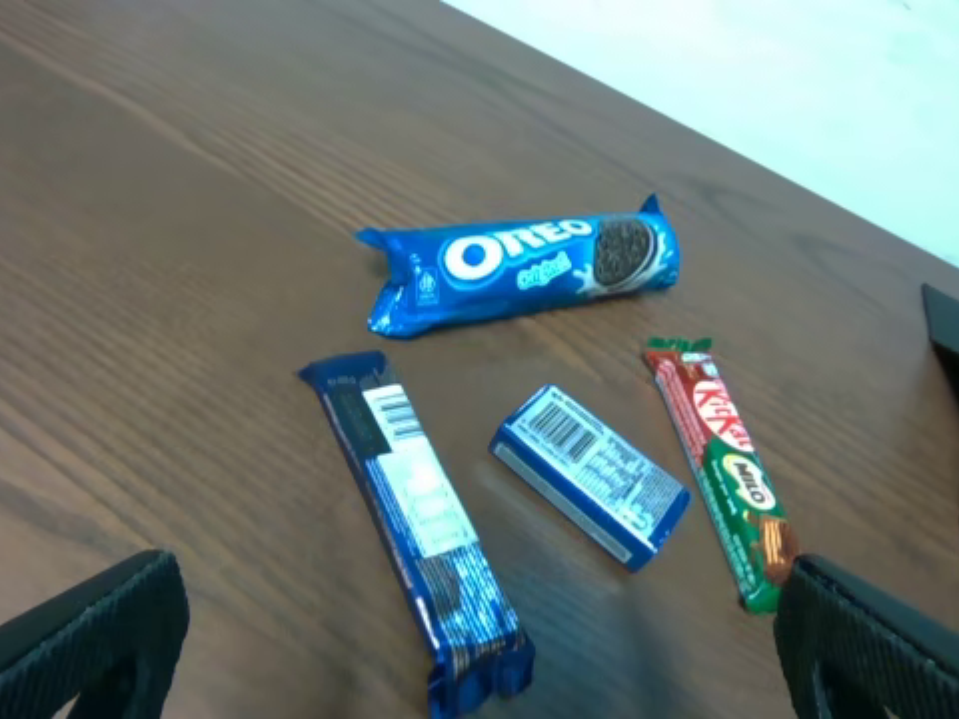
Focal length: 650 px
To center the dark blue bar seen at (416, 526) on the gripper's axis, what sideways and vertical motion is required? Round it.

It's 0.02 m left and 0.08 m down.

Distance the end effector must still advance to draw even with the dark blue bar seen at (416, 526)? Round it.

0.10 m in the pointing direction.

